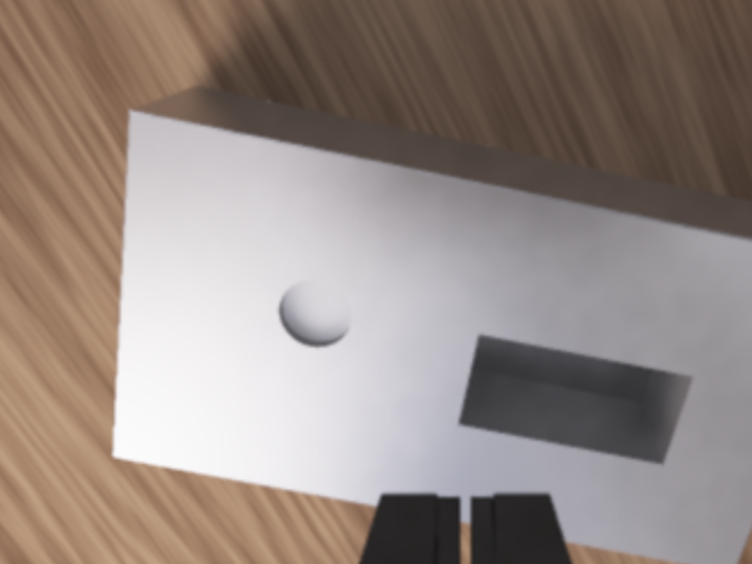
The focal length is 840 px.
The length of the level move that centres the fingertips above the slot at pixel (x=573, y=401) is 4.0 centimeters.
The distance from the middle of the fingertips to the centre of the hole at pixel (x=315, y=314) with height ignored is 3.9 centimeters.
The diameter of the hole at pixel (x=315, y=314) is 1.7 centimeters.
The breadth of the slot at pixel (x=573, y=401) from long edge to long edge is 2.5 centimeters.
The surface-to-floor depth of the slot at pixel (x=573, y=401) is 3.3 centimeters.
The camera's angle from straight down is 21 deg.
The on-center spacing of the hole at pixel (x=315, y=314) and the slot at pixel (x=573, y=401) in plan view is 6.4 centimeters.
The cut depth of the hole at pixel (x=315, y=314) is 0.4 centimeters.
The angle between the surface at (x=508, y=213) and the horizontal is 0 deg.
